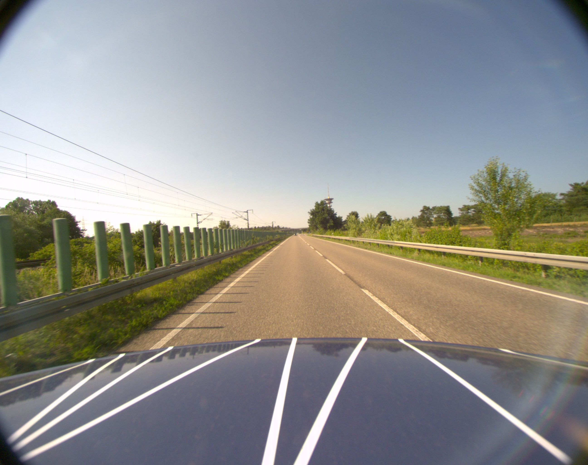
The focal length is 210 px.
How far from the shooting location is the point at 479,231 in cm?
5868

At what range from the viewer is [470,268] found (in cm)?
794

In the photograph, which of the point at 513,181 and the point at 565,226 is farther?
the point at 565,226

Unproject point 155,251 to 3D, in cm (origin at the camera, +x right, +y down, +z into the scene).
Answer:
(-644, 78, 949)

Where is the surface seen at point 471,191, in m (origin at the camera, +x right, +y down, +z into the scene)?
(8.23, -2.02, 9.64)

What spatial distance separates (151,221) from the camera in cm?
5698

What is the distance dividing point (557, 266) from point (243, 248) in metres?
13.9

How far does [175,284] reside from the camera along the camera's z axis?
21.2 feet

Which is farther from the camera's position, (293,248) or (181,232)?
(293,248)

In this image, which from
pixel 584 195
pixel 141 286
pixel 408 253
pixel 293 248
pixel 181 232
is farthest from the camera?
pixel 584 195

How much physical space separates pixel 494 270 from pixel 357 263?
5018 millimetres

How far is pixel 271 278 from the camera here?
7787 mm

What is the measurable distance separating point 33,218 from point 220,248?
341ft

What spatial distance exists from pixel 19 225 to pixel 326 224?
96.1 meters

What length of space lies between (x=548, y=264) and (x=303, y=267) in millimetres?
7829

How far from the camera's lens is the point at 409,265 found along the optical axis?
372 inches

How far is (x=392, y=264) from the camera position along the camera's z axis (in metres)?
9.89

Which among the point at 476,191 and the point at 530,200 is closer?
the point at 530,200

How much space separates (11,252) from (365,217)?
26.7 m

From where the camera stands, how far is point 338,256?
13.5m

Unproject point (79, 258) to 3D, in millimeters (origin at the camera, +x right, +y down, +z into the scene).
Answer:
(-6987, 756, 6706)

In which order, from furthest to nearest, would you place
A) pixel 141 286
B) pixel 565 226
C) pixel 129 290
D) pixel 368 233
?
pixel 565 226, pixel 368 233, pixel 141 286, pixel 129 290

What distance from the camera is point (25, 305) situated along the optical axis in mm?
4667
